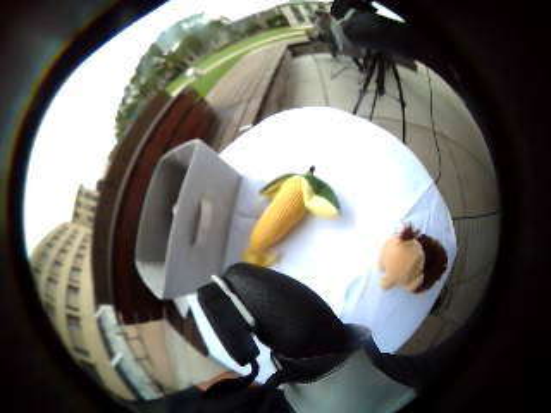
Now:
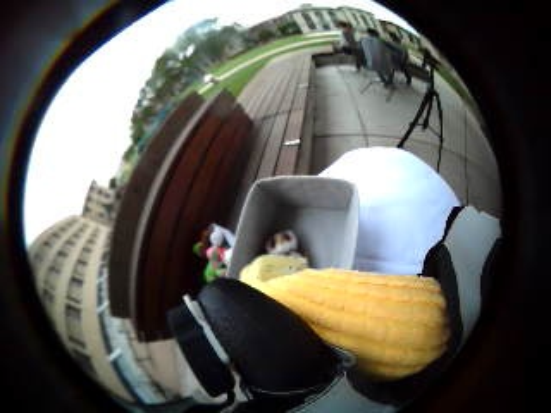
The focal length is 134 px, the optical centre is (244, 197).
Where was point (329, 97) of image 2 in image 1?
[300, 83]
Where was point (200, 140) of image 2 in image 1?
[163, 134]
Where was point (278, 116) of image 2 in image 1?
[240, 104]
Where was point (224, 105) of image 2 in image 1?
[187, 100]
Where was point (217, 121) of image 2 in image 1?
[180, 115]
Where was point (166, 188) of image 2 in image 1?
[132, 180]
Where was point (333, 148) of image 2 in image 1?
hidden
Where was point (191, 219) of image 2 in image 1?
hidden
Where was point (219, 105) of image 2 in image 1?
[182, 100]
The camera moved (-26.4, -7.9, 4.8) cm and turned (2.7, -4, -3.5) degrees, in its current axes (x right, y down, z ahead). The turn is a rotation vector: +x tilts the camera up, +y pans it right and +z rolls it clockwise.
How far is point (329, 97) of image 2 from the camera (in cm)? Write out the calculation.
Match in image 1: (300, 83)
Lens distortion: too large to triangulate
Estimated depth ≈ 145.0 cm
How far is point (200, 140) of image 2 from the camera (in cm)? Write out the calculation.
Match in image 1: (163, 134)
Lens distortion: too large to triangulate
Estimated depth ≈ 107.1 cm
